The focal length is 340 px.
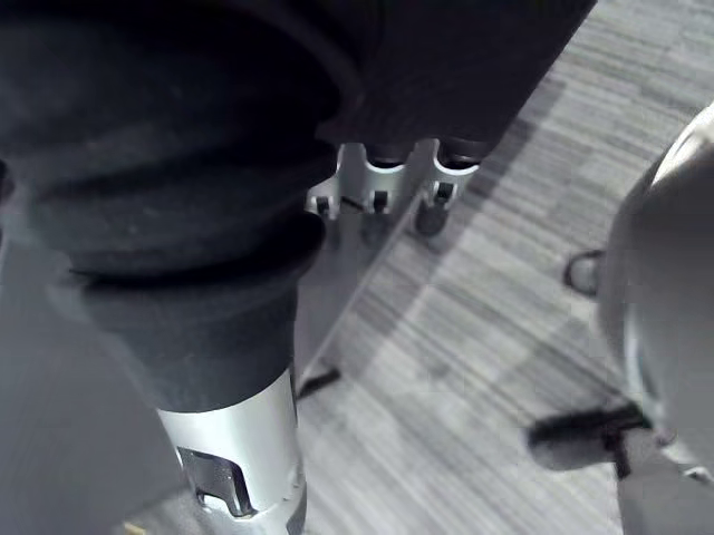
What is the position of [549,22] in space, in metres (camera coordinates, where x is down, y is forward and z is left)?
(-0.050, 0.065, -0.039)

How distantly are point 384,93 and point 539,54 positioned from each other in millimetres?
34

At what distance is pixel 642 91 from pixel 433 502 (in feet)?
2.46

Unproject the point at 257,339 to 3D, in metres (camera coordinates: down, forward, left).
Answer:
(0.012, 0.068, 0.018)

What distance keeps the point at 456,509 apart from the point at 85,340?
66.9 centimetres

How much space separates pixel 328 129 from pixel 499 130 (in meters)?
0.06

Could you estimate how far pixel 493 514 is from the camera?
57.7cm

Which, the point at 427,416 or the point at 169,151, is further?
the point at 427,416

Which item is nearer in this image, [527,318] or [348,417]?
[527,318]

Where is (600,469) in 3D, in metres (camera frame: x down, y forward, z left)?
(0.282, 0.502, -0.380)

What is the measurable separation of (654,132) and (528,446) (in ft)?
1.67

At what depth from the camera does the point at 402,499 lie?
0.66m

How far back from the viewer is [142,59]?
3.9 centimetres

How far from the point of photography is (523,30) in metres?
0.07

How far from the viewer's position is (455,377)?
2.000 ft

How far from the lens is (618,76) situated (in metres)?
0.49

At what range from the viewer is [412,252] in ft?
2.14

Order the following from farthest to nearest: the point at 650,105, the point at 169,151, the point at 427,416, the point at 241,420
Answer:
the point at 427,416, the point at 650,105, the point at 241,420, the point at 169,151

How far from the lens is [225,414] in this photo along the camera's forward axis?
7.2cm

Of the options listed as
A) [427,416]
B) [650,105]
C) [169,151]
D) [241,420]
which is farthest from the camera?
[427,416]

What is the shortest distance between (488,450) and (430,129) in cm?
63.4

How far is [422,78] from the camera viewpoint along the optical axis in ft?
0.23

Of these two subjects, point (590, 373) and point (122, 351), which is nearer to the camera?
point (122, 351)
